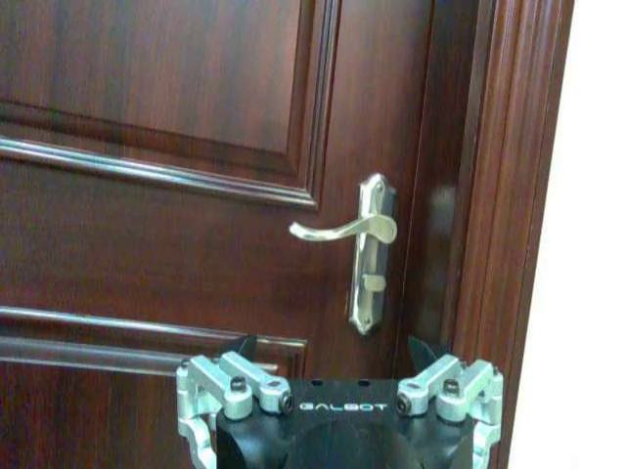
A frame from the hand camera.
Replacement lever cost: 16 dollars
Under 20 cm from the camera, the spot at 603,383? Answer yes or no.
Answer: no
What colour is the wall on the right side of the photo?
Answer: White
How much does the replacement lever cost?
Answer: The replacement lever costs 16 dollars.
Estimate the real-world distance between the spot at 515,86 and the dark door at 157,196. [centimetres]
Answer: 37.6 cm
Camera-to-spot at 557,372 range? [centimetres]
Answer: 33.1 cm
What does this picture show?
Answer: A robot gripper is in front of a closed dark brown panelled door with a silver lever handle.
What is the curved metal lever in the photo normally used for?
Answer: It is used to unlatch and open the door.
